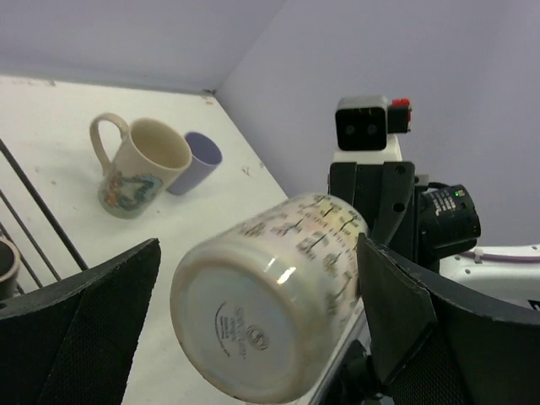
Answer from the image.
Between the spot at pixel x=109, y=59 and the spot at pixel x=206, y=332, the nearer to the camera turns out to be the spot at pixel x=206, y=332.
Looking through the camera, the spot at pixel x=239, y=216 is about 27 in away.
The camera's distance to the spot at pixel x=329, y=261 comes out to 6 in.
The depth at the spot at pixel x=245, y=283 is 5 in.
In this image, the depth of the spot at pixel x=257, y=158 is roughly 36 in.
The camera's distance to the spot at pixel x=99, y=138 comes out to 18 in.
In the real scene, the spot at pixel x=239, y=216 and the spot at pixel x=245, y=283 are separated by 22 in, point to point.
